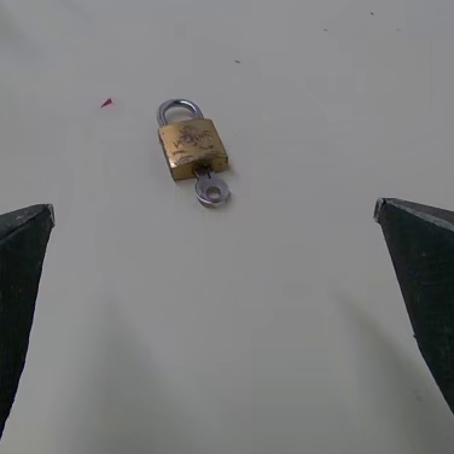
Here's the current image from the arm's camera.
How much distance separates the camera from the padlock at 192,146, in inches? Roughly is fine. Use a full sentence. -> The range from the camera to the padlock at 192,146 is 8 in.
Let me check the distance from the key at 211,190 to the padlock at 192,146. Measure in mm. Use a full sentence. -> The vector from the key at 211,190 to the padlock at 192,146 has a length of 19 mm.
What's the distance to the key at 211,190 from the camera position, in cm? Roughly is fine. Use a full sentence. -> The distance between the lens and the key at 211,190 is 19 cm.
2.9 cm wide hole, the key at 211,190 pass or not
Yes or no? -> Yes
